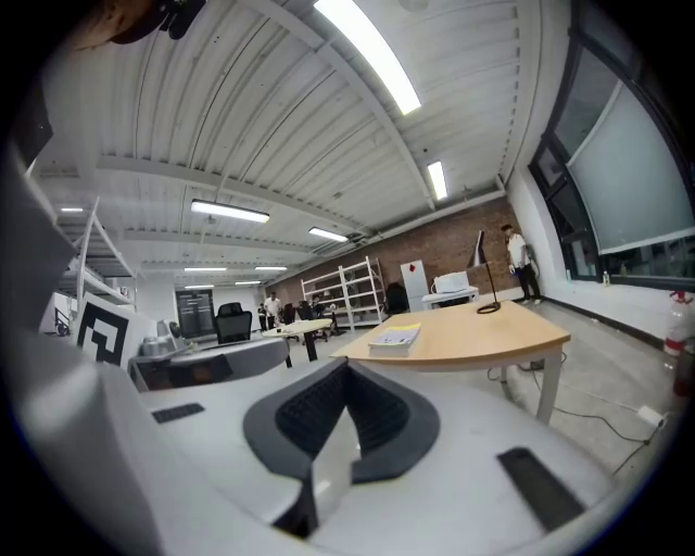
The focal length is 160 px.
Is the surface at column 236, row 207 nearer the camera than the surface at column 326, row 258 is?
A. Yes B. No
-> A.
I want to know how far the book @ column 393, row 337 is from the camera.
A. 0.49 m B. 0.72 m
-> B.
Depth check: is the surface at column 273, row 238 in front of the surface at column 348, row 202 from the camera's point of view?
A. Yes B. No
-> B.
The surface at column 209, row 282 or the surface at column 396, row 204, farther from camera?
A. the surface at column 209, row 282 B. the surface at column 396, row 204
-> A.
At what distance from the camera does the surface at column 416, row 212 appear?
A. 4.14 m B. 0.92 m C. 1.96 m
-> A.
